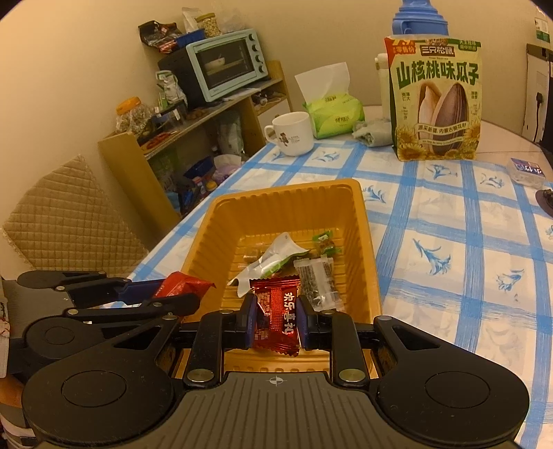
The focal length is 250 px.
**Question:** Depth estimate for the spot at (x=310, y=329), please. In inches, please.
**Answer:** 3.6in

**Question:** Check: the spot at (x=85, y=321) nearer than 7.8in to camera?
**Answer:** yes

**Question:** depth from camera for the spot at (x=203, y=345)
In inches, please.
**Answer:** 2.8in

**Question:** For this image, determine the depth of the spot at (x=295, y=56). In inches, please.
**Answer:** 41.9in

**Question:** Can you tell me whether the spot at (x=485, y=339) or the spot at (x=384, y=227) is closer to the camera?
**Answer:** the spot at (x=485, y=339)

**Question:** The spot at (x=295, y=56) is how far from the spot at (x=85, y=321) (inches)?
**Answer:** 54.0in

**Question:** camera to the spot at (x=329, y=420) distance pls
In inches, please.
**Answer:** 1.7in

**Question:** Say how far the spot at (x=203, y=345) is from the spot at (x=384, y=227). In inches, please.
**Answer:** 12.9in

